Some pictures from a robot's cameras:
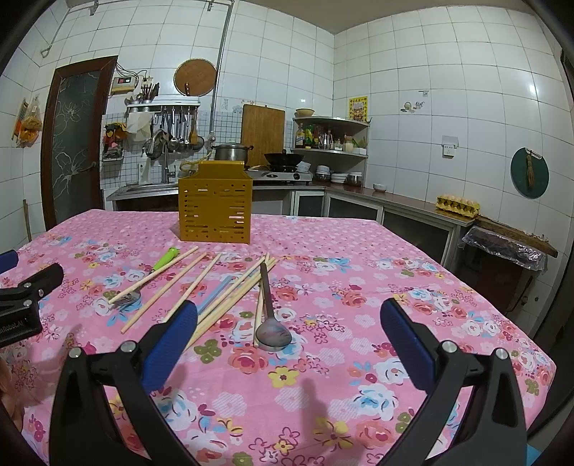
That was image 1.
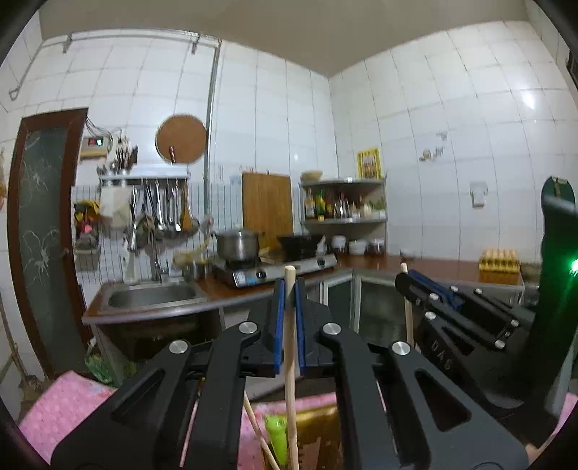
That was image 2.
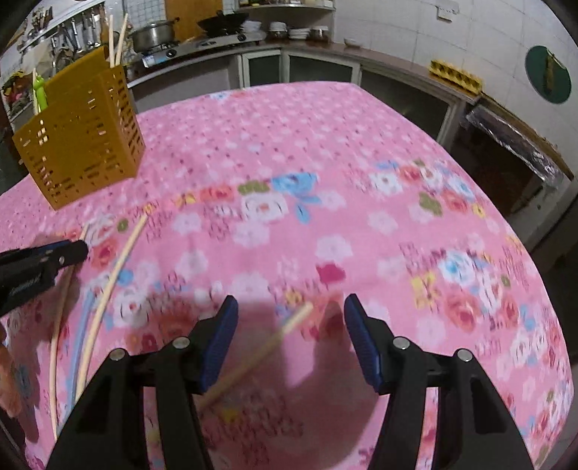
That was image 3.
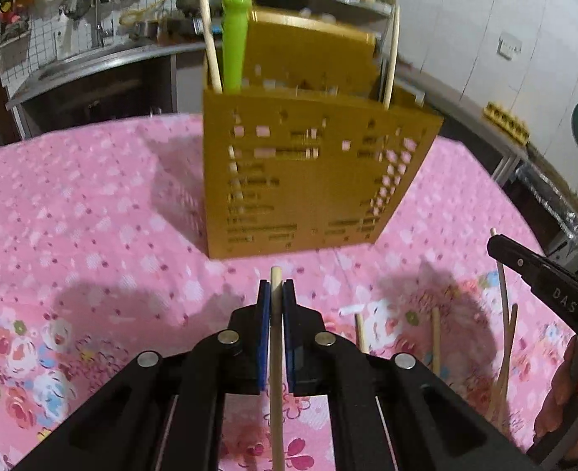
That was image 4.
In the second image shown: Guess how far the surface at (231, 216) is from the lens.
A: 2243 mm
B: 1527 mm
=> B
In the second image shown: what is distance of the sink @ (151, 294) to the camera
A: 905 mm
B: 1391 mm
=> A
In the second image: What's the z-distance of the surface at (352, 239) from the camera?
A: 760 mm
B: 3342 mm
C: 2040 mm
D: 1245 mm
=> C
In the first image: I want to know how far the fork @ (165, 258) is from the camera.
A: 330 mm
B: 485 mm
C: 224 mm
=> A
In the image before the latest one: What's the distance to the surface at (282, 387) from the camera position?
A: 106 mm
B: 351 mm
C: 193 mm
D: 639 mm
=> A
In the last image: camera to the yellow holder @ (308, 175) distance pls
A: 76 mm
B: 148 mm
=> B
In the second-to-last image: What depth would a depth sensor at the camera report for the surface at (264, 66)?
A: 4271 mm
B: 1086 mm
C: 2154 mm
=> B
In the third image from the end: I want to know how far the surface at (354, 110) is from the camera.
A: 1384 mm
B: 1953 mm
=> B
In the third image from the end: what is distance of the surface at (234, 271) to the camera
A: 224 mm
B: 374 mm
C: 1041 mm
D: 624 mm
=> C
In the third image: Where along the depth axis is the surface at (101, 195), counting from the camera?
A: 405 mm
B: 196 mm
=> B
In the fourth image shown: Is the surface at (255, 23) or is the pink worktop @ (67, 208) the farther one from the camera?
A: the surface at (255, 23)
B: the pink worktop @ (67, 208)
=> B
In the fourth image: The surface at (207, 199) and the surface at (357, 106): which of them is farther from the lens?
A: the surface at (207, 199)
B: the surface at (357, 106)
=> A
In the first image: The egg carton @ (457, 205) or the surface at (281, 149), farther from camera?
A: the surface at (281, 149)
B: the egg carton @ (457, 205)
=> A
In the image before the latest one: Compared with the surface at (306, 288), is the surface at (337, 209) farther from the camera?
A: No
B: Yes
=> B
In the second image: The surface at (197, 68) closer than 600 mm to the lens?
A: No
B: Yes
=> A
